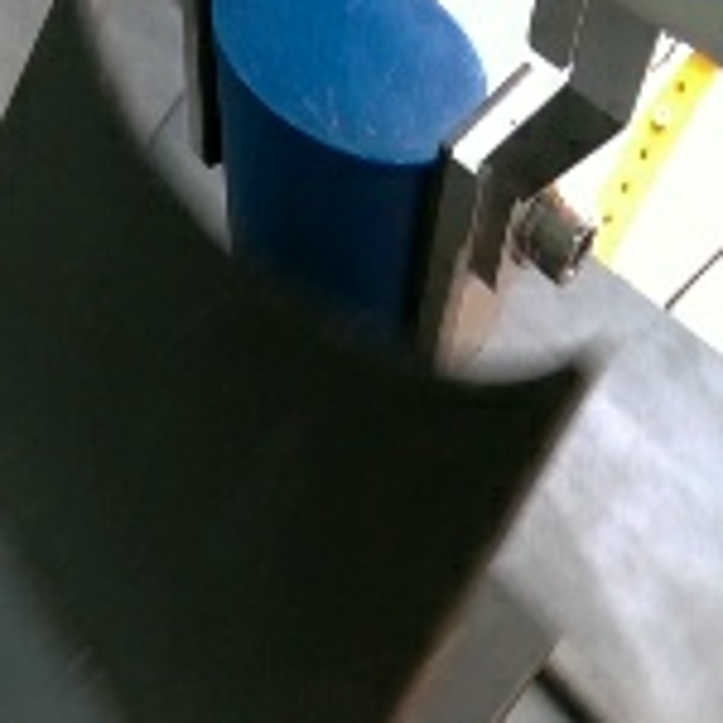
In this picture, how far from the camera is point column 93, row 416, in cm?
12.9 cm
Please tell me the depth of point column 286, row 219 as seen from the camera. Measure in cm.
11.9 cm
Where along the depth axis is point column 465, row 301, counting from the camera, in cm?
11.7 cm
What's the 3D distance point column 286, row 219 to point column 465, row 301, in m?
0.029 m
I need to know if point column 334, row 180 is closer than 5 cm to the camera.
no
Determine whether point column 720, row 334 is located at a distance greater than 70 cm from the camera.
no
